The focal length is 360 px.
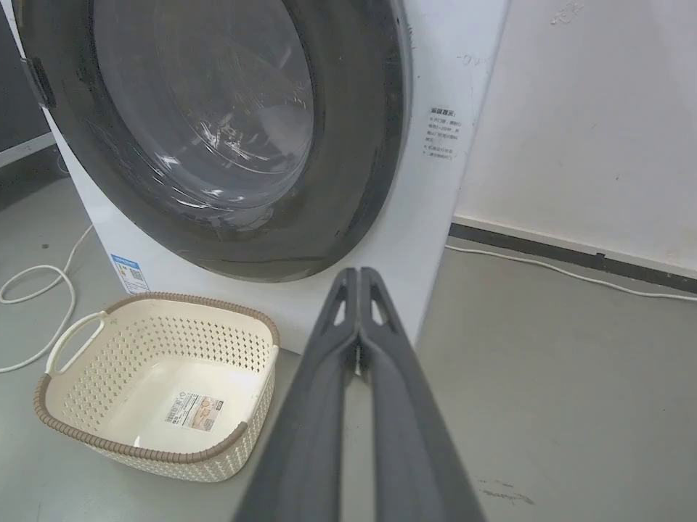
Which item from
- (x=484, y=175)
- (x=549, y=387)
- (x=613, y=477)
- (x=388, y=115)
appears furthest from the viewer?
(x=484, y=175)

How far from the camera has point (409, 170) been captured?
1.194ft

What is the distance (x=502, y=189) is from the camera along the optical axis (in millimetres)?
879

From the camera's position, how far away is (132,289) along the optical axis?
28.97 inches

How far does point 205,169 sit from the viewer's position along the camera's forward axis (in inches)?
19.80

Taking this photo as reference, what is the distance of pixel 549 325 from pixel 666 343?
0.254m

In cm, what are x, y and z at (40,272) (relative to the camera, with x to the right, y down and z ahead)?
(-75.4, 2.9, 84.2)

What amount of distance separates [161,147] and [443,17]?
403mm

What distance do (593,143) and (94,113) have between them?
35.95 inches

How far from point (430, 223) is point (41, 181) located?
1436 mm

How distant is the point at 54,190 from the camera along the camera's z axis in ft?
3.794

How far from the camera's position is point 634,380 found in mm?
674

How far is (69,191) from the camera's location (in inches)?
45.27

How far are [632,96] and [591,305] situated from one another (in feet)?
1.506

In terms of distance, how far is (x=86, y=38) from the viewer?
15.88 inches

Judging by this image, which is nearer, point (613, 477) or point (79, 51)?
point (79, 51)

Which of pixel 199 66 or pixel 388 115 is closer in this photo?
pixel 388 115

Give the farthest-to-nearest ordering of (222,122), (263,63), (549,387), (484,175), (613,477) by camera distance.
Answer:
(484,175)
(549,387)
(613,477)
(222,122)
(263,63)

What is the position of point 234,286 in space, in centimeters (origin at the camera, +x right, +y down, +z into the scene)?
(-19.1, 4.3, 59.6)

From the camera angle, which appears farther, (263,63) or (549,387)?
(549,387)

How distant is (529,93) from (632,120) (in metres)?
0.211

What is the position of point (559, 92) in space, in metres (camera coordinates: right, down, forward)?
(0.435, -0.349, 0.714)

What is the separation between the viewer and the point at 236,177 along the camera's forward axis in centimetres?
49.4
